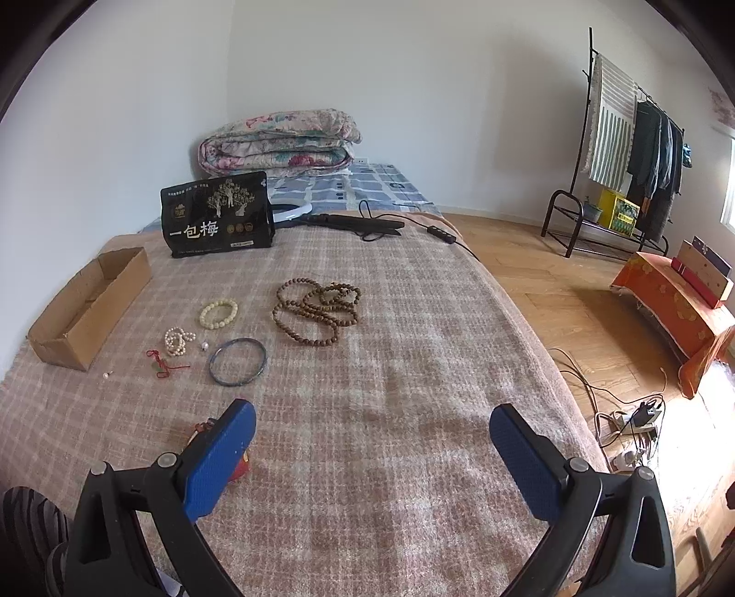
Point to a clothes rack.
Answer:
(629,151)

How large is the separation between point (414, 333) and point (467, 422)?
0.13 metres

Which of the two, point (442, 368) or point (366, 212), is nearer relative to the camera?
point (442, 368)

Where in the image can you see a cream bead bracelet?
(219,314)

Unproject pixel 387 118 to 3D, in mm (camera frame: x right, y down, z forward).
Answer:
(101, -1195, 1377)

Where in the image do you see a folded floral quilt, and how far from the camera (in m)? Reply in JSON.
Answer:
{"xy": [280, 144], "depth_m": 1.030}

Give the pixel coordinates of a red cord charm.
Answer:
[161,363]

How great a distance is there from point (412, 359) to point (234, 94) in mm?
1826

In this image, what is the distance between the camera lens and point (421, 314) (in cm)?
36.8

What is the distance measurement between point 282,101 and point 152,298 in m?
1.51

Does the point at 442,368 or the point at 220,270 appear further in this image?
the point at 220,270

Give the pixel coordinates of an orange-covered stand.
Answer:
(675,312)

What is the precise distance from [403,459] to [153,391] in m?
0.27

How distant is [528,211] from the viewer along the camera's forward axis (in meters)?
1.80

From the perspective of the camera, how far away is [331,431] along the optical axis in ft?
0.77

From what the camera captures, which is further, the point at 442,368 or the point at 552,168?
the point at 552,168

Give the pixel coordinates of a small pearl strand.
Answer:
(178, 340)

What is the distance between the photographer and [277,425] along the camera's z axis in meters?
0.23

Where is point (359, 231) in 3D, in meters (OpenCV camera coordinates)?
(-0.024, -0.187, 0.581)

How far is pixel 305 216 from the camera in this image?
609 mm

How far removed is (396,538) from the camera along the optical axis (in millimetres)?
162

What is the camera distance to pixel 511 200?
1.75m

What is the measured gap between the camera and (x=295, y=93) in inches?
47.76
